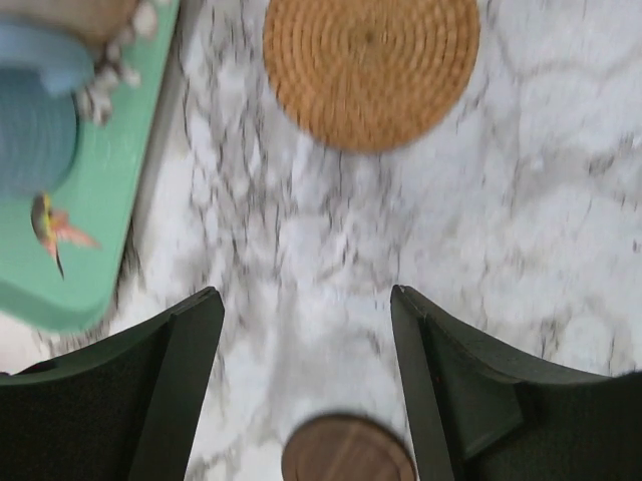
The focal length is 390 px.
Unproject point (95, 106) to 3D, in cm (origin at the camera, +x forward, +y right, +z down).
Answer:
(22.9, -13.5, -8.2)

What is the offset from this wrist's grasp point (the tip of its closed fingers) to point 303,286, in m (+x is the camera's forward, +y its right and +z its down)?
(0.088, -0.006, 0.006)

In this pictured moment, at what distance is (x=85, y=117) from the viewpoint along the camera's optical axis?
0.232m

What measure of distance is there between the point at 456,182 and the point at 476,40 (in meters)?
0.069

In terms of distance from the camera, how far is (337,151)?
0.215m

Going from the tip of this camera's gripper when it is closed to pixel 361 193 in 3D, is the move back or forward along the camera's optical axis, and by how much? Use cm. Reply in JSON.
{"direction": "forward", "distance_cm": 6.9}

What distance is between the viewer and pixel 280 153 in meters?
0.221

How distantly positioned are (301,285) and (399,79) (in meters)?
0.126

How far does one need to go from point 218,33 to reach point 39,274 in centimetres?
19.9

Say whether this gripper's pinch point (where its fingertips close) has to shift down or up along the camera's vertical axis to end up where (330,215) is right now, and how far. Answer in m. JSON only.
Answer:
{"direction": "up", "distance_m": 0.035}

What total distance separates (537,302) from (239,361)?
0.184 m

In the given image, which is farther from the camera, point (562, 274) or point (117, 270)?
point (117, 270)

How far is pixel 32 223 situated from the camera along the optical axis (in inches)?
10.09

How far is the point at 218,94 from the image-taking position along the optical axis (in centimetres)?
21.9

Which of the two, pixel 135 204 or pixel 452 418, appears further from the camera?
pixel 135 204

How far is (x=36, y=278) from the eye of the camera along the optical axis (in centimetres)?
26.6

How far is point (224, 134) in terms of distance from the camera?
0.224m

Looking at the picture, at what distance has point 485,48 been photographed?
0.626ft

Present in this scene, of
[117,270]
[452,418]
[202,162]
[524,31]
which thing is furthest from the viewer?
[117,270]

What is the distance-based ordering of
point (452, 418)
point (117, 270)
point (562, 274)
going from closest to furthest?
1. point (452, 418)
2. point (562, 274)
3. point (117, 270)

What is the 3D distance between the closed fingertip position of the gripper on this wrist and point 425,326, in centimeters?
5.7

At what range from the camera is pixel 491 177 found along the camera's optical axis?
205mm

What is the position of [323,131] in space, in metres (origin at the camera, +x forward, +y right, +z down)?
(0.208, -0.001, -0.060)

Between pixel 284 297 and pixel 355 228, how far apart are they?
0.061 metres

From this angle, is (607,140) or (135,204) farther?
(135,204)

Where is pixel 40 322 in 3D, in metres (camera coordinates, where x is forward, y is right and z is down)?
(0.258, -0.189, 0.051)

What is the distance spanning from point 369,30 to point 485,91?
65 mm
